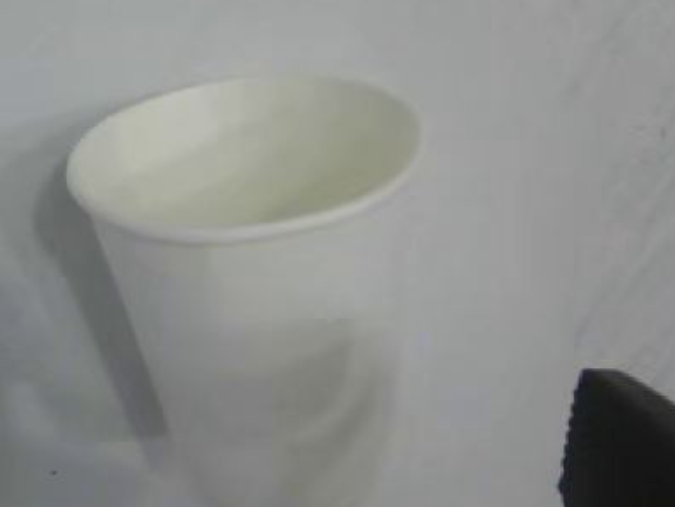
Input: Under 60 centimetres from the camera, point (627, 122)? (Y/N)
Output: Y
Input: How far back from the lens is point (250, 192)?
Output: 23.7 centimetres
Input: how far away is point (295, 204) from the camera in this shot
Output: 23.9 centimetres
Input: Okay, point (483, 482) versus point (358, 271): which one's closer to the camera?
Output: Point (358, 271)
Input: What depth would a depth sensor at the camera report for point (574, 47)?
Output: 22.8 centimetres
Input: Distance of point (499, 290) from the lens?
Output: 25.1 centimetres
